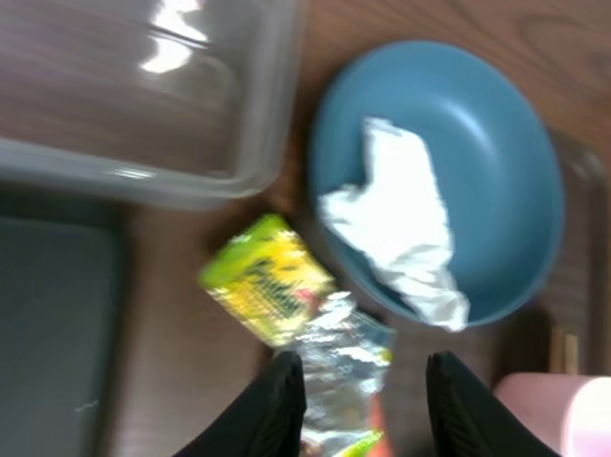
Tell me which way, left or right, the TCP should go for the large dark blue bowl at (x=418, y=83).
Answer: right
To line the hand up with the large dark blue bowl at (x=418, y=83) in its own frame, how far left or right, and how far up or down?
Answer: right by 4.0 cm, then up by 2.5 cm
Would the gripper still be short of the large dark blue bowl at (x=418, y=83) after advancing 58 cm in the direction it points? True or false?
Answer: false
